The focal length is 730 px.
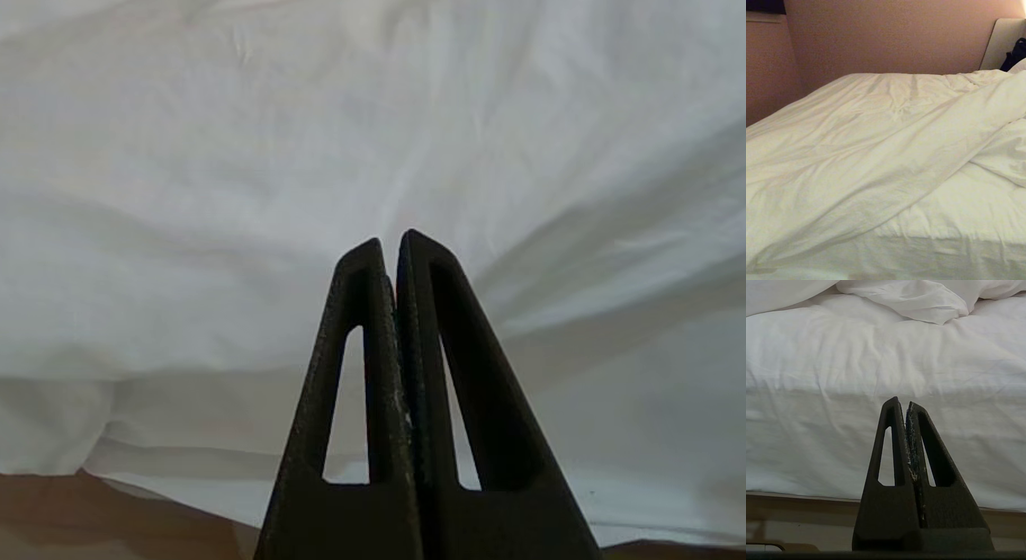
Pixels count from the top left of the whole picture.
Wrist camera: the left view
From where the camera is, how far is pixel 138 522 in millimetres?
841

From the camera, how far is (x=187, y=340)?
317 millimetres

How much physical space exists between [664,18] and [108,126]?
9.87 inches

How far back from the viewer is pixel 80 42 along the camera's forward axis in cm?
36.3

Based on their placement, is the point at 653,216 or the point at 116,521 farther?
the point at 116,521

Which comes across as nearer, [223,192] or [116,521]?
[223,192]

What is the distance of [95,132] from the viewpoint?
12.95 inches

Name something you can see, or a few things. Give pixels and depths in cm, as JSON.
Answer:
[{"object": "duvet", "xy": [280, 102], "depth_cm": 32.7}]

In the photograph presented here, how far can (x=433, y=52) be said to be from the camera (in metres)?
0.334

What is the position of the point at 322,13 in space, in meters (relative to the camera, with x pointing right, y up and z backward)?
(-0.024, 0.126, -0.348)

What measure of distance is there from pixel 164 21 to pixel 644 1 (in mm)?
225

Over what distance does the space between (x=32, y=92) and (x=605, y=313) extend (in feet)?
0.960

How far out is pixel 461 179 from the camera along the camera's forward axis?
312 mm

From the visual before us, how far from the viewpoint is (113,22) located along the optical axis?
372 mm

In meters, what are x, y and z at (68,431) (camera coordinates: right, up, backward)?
(-0.207, -0.103, -0.483)

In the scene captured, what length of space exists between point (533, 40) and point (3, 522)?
841 mm

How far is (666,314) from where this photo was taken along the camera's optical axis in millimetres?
409

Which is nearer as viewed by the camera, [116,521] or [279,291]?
[279,291]
